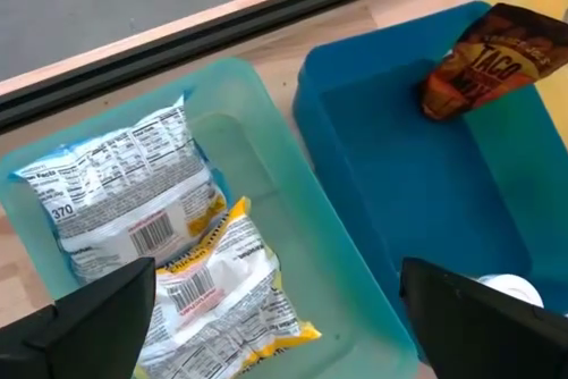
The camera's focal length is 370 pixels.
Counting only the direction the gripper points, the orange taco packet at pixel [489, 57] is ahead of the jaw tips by 0.209 m.
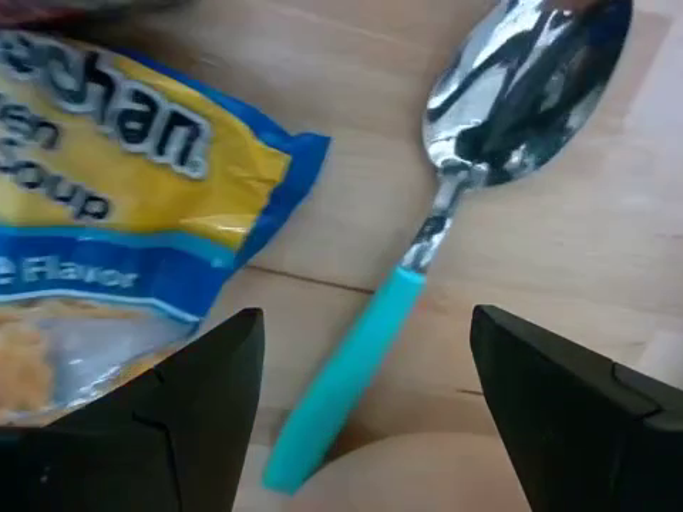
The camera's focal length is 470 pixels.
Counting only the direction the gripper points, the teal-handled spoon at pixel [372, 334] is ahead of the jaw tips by 0.035 m.
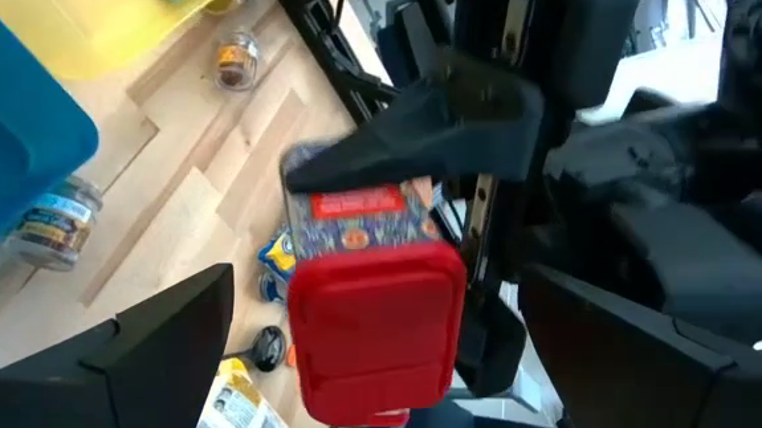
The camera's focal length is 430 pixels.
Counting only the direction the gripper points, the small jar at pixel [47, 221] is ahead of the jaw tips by 0.146 m.
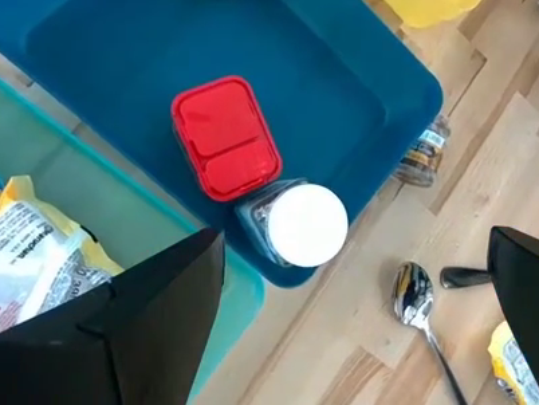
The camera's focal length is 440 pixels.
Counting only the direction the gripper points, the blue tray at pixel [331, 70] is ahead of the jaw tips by 0.270 m.
